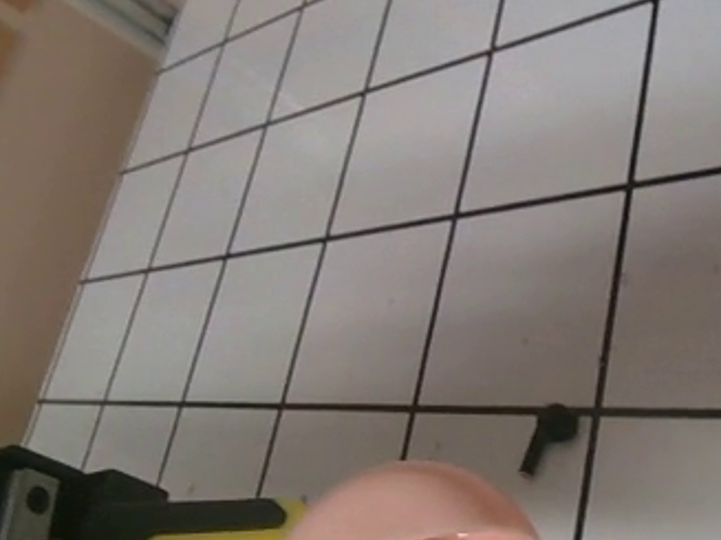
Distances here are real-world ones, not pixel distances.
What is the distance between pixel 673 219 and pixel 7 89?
63.7 centimetres

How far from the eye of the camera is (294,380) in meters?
0.481

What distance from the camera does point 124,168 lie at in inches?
30.21

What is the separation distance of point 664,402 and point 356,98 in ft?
1.016

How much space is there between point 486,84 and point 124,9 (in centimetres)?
51.2

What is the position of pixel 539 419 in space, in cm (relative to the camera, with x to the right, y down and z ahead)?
(7.2, 6.1, 34.5)

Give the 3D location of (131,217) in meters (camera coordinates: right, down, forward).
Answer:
(-0.180, -0.041, 0.717)

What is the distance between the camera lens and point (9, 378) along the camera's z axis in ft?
2.496

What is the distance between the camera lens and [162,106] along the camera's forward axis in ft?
2.498

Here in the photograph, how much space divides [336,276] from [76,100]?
0.450m

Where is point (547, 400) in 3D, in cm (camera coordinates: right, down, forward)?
(7.7, 5.4, 35.2)

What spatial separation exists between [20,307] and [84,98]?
0.666 feet

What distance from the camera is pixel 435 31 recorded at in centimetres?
51.7

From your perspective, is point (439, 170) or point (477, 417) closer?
point (477, 417)

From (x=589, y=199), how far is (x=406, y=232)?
0.113m

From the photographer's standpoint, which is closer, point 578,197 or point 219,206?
point 578,197

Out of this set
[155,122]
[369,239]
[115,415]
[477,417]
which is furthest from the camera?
[155,122]

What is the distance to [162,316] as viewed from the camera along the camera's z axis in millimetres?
616

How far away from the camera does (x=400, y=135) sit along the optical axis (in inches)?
19.71

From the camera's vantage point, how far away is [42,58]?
0.817 metres

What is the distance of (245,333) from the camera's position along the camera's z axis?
533 mm

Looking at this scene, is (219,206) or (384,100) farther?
(219,206)

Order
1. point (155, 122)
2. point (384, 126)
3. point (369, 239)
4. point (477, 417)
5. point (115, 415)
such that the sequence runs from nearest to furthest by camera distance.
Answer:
point (477, 417) < point (369, 239) < point (384, 126) < point (115, 415) < point (155, 122)
